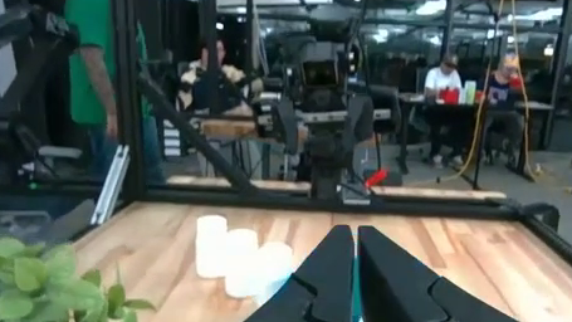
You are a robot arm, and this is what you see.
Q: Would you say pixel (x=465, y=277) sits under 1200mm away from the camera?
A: yes
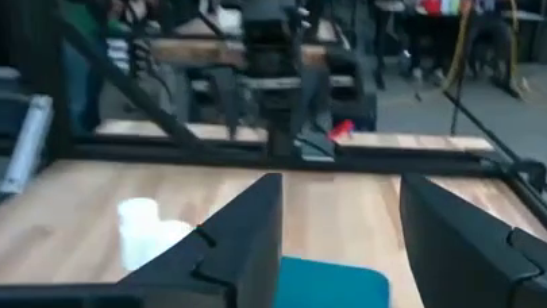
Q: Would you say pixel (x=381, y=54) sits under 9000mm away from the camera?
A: yes
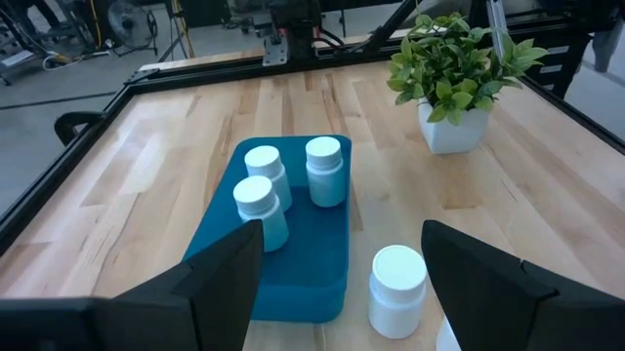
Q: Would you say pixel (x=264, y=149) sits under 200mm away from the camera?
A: no
